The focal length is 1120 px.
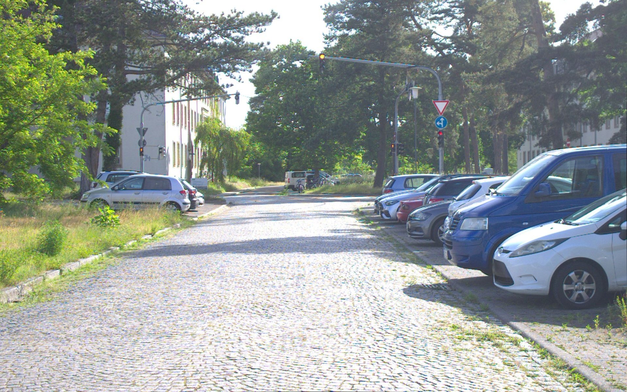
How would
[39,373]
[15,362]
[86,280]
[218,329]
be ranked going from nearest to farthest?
[39,373] → [15,362] → [218,329] → [86,280]

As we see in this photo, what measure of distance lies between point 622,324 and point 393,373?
159 inches

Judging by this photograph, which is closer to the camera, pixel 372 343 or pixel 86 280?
pixel 372 343

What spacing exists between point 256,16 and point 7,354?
51.6 meters

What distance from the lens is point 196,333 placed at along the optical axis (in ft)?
35.7

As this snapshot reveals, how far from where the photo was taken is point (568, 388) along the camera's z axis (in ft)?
28.1

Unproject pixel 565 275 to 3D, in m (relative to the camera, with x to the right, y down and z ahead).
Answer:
(2.97, 0.97, 13.09)

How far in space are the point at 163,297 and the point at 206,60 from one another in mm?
42547

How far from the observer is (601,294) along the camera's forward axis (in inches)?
515

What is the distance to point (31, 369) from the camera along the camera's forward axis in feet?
29.3

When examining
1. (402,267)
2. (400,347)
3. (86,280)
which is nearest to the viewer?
(400,347)

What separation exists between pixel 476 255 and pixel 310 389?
314 inches

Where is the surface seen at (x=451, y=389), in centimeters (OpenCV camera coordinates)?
(101, 142, 808)

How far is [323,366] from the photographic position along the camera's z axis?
29.1 feet

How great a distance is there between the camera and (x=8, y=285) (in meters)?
14.9

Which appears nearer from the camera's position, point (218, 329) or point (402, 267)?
point (218, 329)

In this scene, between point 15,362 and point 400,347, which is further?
point 400,347

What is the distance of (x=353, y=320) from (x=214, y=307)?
5.92 feet

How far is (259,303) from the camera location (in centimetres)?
1304

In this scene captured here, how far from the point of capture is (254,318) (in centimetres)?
1183

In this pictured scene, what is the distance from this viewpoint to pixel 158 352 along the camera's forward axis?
969cm

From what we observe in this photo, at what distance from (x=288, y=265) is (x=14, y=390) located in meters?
10.8

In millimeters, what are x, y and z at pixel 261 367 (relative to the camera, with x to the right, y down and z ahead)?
(-391, 1365, 8781)
